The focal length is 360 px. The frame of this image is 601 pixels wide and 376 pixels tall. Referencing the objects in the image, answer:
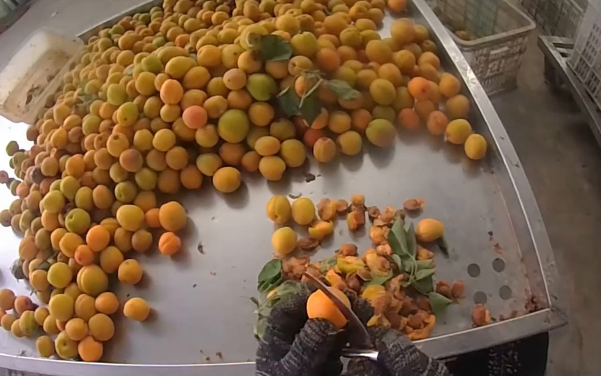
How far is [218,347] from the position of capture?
17.24 inches

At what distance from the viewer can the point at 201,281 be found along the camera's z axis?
0.491 meters

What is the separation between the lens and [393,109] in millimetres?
547

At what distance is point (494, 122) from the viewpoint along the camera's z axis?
479 mm

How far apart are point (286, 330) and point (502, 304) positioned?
1.037 ft

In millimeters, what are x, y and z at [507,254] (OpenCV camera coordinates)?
(295, 84, 433)

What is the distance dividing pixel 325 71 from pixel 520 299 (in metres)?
0.443

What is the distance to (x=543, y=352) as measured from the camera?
37.3 centimetres

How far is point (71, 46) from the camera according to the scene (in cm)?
86.7

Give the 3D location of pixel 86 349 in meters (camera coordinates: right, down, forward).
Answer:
(-0.323, 0.238, 0.423)

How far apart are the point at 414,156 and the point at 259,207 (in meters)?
0.267

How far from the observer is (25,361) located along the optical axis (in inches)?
15.62

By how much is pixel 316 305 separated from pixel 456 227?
12.13 inches

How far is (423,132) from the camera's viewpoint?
0.573 metres

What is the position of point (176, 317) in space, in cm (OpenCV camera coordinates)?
(-18.3, 18.8, 47.4)

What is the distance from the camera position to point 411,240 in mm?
448
